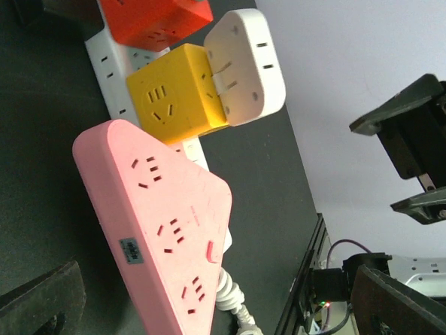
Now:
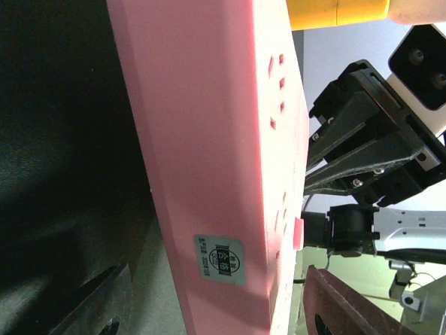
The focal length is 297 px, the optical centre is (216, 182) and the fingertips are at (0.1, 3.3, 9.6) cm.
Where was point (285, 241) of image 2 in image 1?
[182, 248]
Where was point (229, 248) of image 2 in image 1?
[131, 243]
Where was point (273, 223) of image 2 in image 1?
[155, 229]
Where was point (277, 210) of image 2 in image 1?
[160, 225]
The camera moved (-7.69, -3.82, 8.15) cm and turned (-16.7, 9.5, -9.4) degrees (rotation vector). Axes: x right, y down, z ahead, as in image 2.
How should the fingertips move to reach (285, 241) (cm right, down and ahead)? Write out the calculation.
Match in image 1: (182, 248)
Lens distortion: small
Without the rotation = (182, 248) rotated by (16.7, -9.5, 9.4) degrees = (128, 151)
Shift in x = 128 - 285 = -157 px
Pixels from centre = 128 - 216 = -88 px
Depth = (focal length × move right - pixels from centre × move ahead) / shift = (297 × (-7.69) - (-88) × 8.15) / (-157) = (-2283.93 - (-717.2)) / (-157) = -1566.73 / (-157) = 10.0 cm
Right of the camera = (x - centre x) × depth / focal length = (285 - 216) × 10.0 / 297 = 2.3 cm
Down from the camera = (y - centre y) × depth / focal length = (241 - 182) × 10.0 / 297 = 2.0 cm
From the fingertips = (right, down, depth) - fingertips = (2.3, 2.0, 10.0) - (0.1, 3.3, 9.6) = (2.2, -1.3, 0.4) cm
Between the fingers? maybe
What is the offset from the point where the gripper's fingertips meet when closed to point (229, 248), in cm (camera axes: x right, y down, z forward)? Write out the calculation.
Match in image 1: (131, 243)
Lens distortion: small
Without the rotation = (131, 243) rotated by (16.7, -9.5, 9.4) degrees = (73, 137)
Shift in x = 73 - 229 = -156 px
Pixels from centre = 73 - 216 = -143 px
Depth = (focal length × move right - pixels from centre × move ahead) / shift = (297 × (-7.69) - (-143) × 8.15) / (-156) = (-2283.93 - (-1165.45)) / (-156) = -1118.48 / (-156) = 7.2 cm
Right of the camera = (x - centre x) × depth / focal length = (229 - 216) × 7.2 / 297 = 0.3 cm
Down from the camera = (y - centre y) × depth / focal length = (248 - 182) × 7.2 / 297 = 1.6 cm
From the fingertips = (right, down, depth) - fingertips = (0.3, 1.6, 7.2) - (0.1, 3.3, 9.6) = (0.2, -1.7, -2.4) cm
Between the fingers? no
